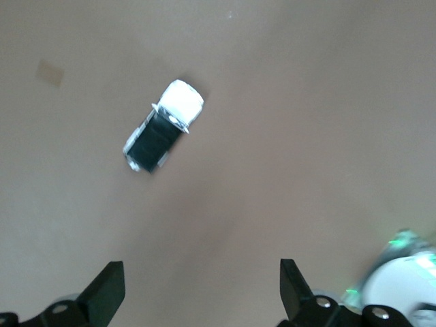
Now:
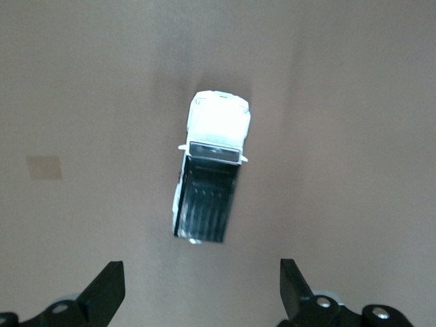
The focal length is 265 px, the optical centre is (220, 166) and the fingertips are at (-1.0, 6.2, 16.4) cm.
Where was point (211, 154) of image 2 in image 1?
[169, 118]
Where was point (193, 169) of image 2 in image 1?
[154, 120]
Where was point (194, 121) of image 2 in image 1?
[167, 94]
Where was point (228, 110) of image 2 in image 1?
[190, 97]
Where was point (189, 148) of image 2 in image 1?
[158, 108]
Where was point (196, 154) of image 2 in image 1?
[161, 114]
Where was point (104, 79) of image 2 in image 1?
[122, 41]
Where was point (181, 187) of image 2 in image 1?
[143, 129]
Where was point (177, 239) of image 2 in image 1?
[123, 160]
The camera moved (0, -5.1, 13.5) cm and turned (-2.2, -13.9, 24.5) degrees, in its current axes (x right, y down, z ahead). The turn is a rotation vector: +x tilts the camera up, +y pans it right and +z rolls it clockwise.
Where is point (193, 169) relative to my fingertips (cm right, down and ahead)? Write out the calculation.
Match in image 1: (154, 120)
Lens distortion: small
With the camera's turn undone = (154, 120) rotated by (2.2, 13.9, -24.5) degrees = (203, 129)
Disparity in y = 129 − 169 = -40 px
Pixels from centre = 129 − 166 = -37 px
Depth = (focal length × move down − pixels from centre × move ahead) / disparity = (265 × (-5.1) − (-37) × 13.5) / (-40) = (-1351.5 − (-499.5)) / (-40) = -852 / (-40) = 21.3 cm
Right of the camera = (x − centre x) × depth / focal length = (193 − 220) × 21.3 / 265 = -2.2 cm
Down from the camera = (y − centre y) × depth / focal length = (169 − 166) × 21.3 / 265 = 0.2 cm
Offset = (right, down, depth) − fingertips = (-2.2, 0.2, 21.3) − (-1.0, 6.2, 16.4) = (-1.2, -6.0, 4.9) cm
Between the fingers? no
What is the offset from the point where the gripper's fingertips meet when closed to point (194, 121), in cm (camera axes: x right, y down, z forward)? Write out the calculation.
Match in image 1: (167, 94)
Lens distortion: small
With the camera's turn undone = (167, 94) rotated by (2.2, 13.9, -24.5) degrees = (203, 100)
Disparity in y = 100 − 121 = -21 px
Pixels from centre = 100 − 166 = -66 px
Depth = (focal length × move down − pixels from centre × move ahead) / disparity = (265 × (-5.1) − (-66) × 13.5) / (-21) = (-1351.5 − (-891)) / (-21) = -460.5 / (-21) = 21.9 cm
Right of the camera = (x − centre x) × depth / focal length = (194 − 220) × 21.9 / 265 = -2.1 cm
Down from the camera = (y − centre y) × depth / focal length = (121 − 166) × 21.9 / 265 = -3.7 cm
Offset = (right, down, depth) − fingertips = (-2.1, -3.7, 21.9) − (-1.0, 6.2, 16.4) = (-1.1, -9.9, 5.5) cm
Between the fingers? no
